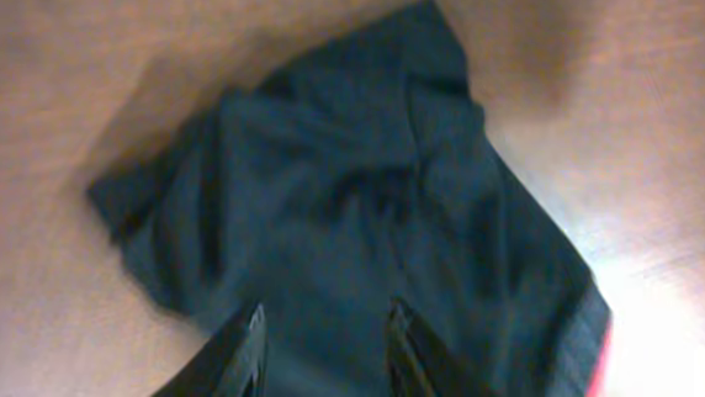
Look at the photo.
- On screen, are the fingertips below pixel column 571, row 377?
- no
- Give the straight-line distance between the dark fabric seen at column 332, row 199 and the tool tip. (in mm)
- 127 mm
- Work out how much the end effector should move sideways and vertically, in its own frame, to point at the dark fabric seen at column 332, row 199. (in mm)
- right 2 mm, down 36 mm
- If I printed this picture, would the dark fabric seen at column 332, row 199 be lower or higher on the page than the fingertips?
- higher
